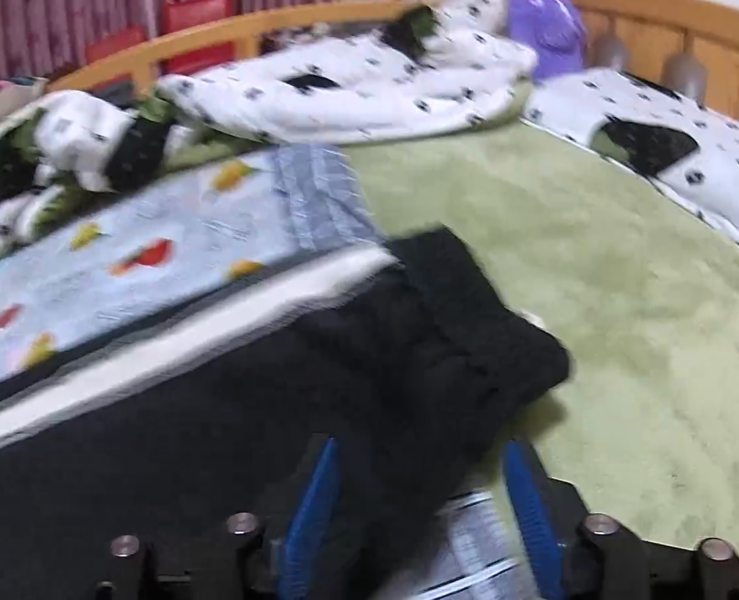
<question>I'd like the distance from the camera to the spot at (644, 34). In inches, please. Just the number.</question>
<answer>27.9</answer>
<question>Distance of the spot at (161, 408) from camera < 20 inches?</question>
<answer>Yes.</answer>
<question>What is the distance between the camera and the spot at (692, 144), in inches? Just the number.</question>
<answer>18.9</answer>
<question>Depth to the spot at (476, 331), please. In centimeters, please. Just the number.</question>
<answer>21.4</answer>
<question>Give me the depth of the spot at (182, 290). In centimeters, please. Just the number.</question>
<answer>36.5</answer>
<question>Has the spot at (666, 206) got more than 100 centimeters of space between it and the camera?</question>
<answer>No.</answer>
